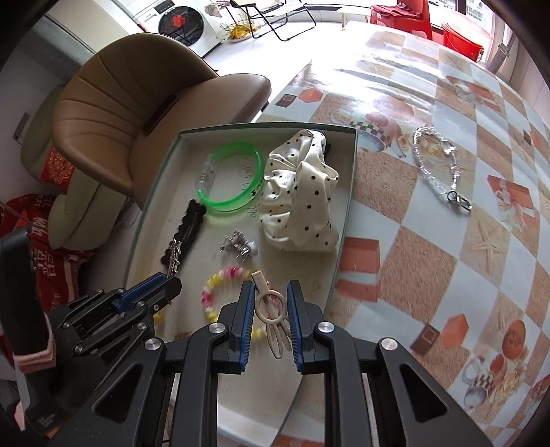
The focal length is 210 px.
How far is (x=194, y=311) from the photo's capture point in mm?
195

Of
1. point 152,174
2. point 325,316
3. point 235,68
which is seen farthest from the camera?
point 235,68

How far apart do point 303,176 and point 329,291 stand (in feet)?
0.306

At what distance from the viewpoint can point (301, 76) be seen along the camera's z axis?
238 millimetres

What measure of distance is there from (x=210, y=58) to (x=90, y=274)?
220.8 centimetres

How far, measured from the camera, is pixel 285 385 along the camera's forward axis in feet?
0.498

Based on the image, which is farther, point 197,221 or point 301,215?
point 197,221

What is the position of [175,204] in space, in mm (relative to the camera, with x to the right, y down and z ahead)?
(-116, -37, 241)

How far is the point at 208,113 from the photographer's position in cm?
47.1

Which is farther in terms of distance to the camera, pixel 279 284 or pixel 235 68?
pixel 235 68

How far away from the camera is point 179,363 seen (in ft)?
0.203

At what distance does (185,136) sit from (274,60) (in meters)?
1.445

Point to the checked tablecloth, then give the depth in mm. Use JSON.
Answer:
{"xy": [447, 241], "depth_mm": 138}

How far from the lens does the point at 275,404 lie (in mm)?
149

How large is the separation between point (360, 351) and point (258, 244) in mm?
137

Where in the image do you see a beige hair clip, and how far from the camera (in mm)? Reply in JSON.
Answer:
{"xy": [272, 312], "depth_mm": 122}

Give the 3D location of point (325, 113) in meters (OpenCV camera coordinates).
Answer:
(0.065, -0.140, 0.210)

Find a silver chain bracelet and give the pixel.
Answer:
[438, 165]

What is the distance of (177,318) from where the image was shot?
0.199m

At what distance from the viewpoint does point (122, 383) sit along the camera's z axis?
0.043 metres
